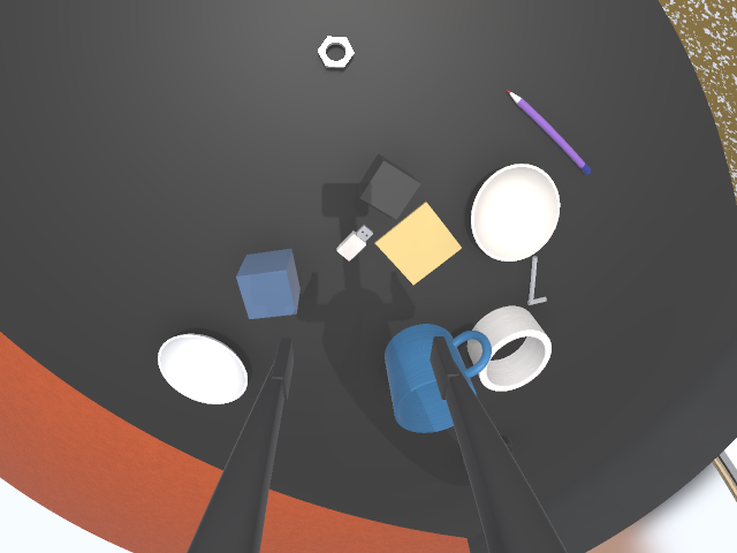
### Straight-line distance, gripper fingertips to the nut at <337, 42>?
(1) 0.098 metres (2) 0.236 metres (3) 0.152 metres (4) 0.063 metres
(2) 0.236 metres

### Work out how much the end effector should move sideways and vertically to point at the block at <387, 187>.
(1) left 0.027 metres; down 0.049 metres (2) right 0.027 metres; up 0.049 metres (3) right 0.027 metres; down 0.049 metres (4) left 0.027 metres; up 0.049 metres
(2) right 0.027 metres; up 0.049 metres

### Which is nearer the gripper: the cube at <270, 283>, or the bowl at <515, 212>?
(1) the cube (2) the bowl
(1) the cube

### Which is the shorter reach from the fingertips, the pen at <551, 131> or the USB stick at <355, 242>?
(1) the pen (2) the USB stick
(2) the USB stick

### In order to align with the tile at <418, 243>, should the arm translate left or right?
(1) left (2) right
(2) right

